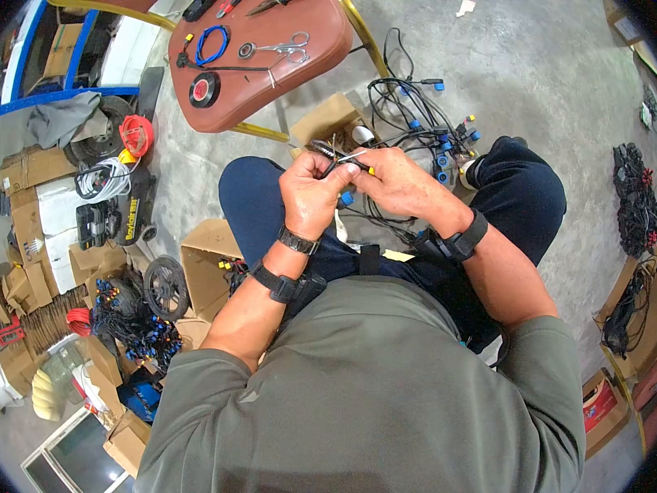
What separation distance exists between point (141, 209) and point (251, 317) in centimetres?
127.6

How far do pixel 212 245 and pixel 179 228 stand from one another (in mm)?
623

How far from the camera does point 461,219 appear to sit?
0.867ft

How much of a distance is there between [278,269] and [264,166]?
0.612 feet

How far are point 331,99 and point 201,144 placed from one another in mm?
661

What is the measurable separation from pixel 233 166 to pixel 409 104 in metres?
0.576

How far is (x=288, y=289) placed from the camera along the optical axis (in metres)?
0.332

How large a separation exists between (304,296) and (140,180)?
120.0cm

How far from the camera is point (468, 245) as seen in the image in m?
0.262

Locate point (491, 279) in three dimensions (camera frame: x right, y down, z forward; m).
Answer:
(0.199, 0.039, 0.258)

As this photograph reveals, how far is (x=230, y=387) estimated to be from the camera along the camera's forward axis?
231mm

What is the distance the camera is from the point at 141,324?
117.5 cm

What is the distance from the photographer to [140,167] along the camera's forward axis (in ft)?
3.228

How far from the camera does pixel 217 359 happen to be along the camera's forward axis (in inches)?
10.77

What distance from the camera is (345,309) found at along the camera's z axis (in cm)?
30.1

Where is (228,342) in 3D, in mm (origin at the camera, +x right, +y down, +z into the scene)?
(-135, 130, 306)

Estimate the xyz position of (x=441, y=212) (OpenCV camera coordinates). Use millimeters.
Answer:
(132, -40, 273)

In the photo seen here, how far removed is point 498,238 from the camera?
0.258 m
